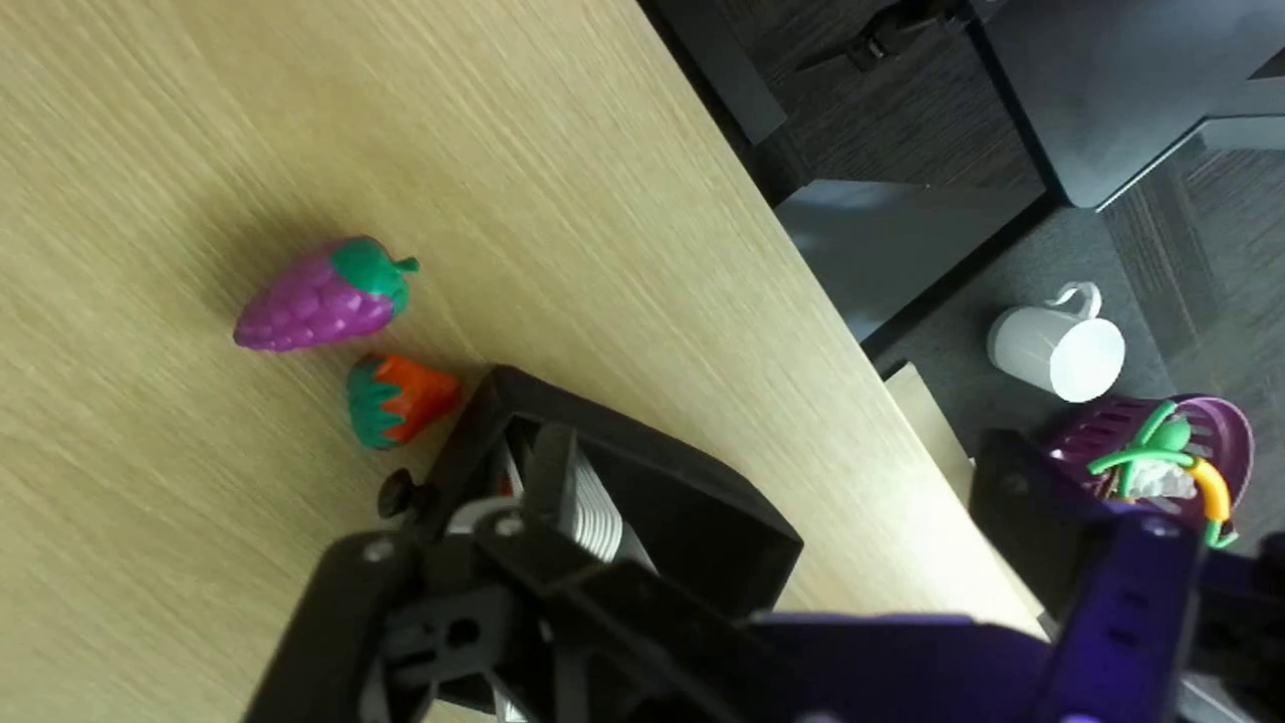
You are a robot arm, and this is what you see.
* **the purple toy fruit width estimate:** 4 cm
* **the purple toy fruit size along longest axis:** 7 cm
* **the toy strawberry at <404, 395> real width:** 5 cm
